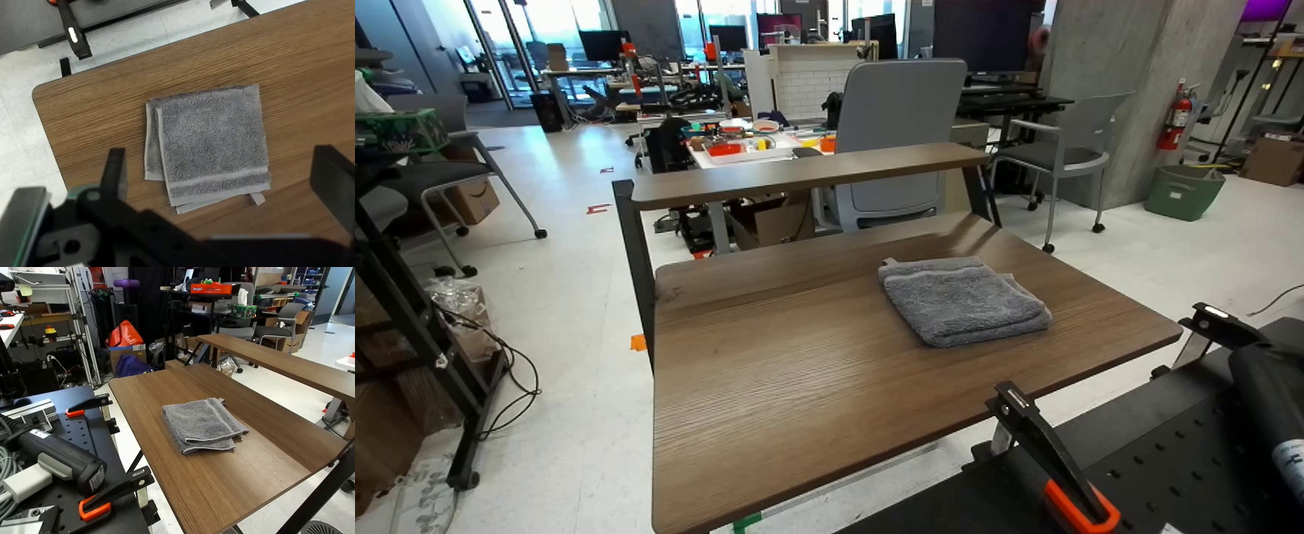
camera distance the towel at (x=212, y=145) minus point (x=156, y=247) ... 482 millimeters
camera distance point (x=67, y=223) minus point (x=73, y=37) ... -312 millimeters
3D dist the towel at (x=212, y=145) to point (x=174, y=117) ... 80 millimeters
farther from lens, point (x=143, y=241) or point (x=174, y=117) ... point (x=174, y=117)
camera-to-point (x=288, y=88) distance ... 584 millimeters
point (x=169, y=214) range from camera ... 588 millimeters
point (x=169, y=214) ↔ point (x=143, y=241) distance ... 511 millimeters
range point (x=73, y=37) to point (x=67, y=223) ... 358 millimeters
